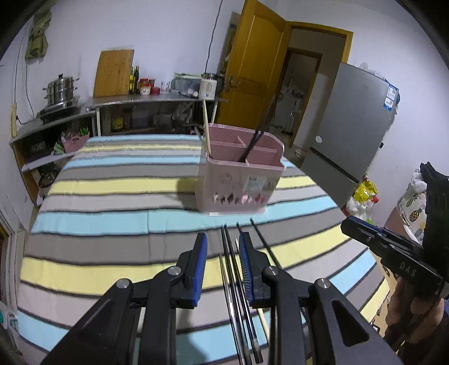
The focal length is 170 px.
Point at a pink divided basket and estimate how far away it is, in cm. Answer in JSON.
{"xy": [229, 185], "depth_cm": 29.1}
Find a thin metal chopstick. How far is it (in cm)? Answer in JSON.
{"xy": [251, 331], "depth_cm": 16.8}
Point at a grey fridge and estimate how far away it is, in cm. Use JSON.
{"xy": [359, 110], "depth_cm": 78.5}
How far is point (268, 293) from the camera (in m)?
0.066
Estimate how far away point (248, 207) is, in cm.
33.8
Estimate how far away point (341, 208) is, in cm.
109.8
